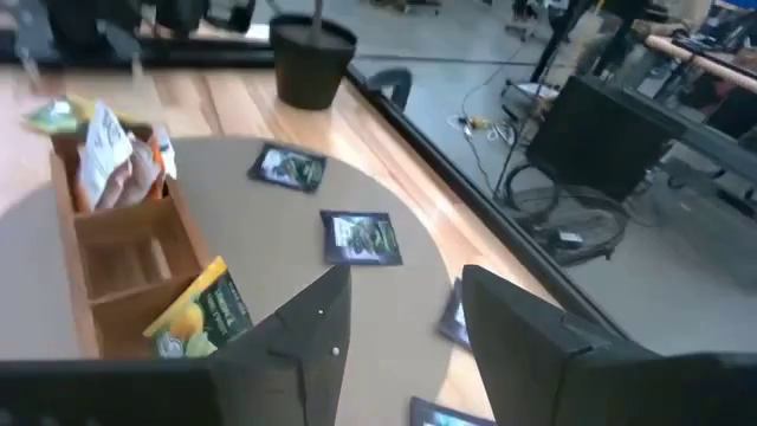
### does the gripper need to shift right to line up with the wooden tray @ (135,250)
No

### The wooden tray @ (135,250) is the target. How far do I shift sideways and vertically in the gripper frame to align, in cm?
Left: 19.9cm / down: 7.5cm

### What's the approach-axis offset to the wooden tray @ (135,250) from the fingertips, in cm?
17.3cm

